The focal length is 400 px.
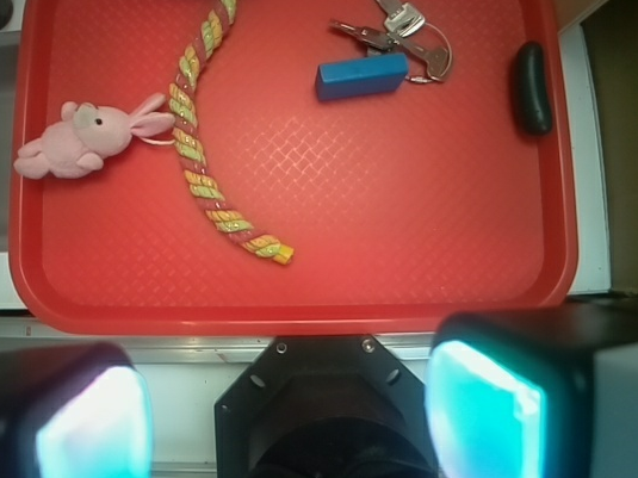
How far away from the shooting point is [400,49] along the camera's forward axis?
294 mm

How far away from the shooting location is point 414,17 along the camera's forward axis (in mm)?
293

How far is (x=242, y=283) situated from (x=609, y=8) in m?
0.35

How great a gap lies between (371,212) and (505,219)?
101 millimetres

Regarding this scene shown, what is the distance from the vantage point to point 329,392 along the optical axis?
0.23 meters

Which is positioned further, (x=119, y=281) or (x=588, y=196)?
(x=588, y=196)

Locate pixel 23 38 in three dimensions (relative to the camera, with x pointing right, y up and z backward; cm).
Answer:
(-21.7, 14.8, -25.7)

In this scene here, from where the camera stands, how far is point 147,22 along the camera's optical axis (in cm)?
27.8

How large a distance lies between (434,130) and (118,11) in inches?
10.09

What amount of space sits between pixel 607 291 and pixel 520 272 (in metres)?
0.08

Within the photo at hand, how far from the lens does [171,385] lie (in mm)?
271

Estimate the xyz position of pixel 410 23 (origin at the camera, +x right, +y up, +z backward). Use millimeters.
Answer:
(70, 163, -293)

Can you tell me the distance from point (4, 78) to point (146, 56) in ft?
0.38

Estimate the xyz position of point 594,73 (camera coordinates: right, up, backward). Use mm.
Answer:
(227, 135, -315)

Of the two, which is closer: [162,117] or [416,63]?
[162,117]

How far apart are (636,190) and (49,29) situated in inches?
18.11

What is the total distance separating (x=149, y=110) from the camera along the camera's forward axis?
261 millimetres

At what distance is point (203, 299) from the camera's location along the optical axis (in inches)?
10.75

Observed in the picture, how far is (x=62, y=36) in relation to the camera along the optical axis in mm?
271

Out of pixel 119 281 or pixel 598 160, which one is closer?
pixel 119 281

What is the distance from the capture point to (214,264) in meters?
0.28
